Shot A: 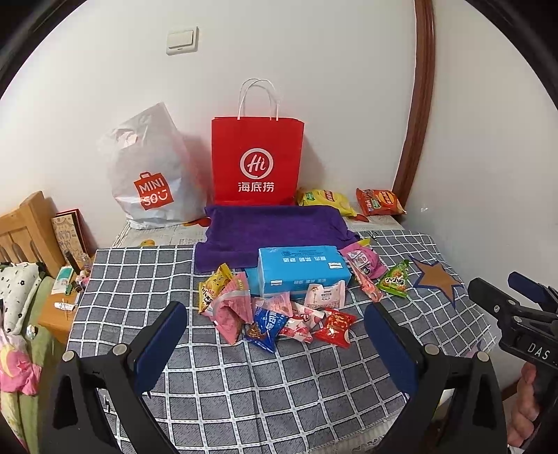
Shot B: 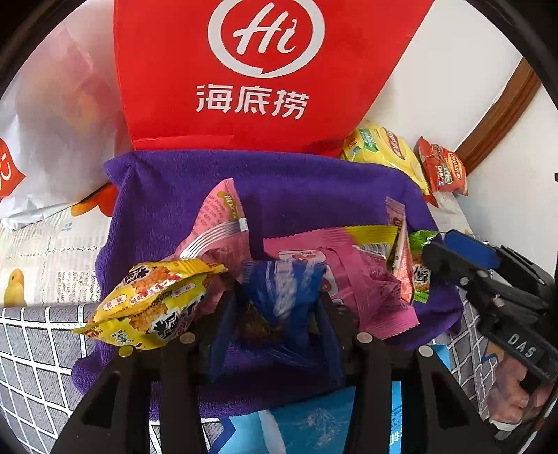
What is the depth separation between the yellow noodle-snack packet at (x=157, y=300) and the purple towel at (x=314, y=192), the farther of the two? 14.8 centimeters.
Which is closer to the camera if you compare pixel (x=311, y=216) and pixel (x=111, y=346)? Pixel (x=111, y=346).
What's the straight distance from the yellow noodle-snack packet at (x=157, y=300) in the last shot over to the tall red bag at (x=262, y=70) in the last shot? 16.8 centimeters.
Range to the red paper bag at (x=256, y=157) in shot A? 51.0 centimeters.
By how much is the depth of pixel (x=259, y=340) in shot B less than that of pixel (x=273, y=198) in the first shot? 47.9 centimeters.
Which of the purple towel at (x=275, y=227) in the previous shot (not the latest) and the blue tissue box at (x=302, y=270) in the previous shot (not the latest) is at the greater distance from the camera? The purple towel.
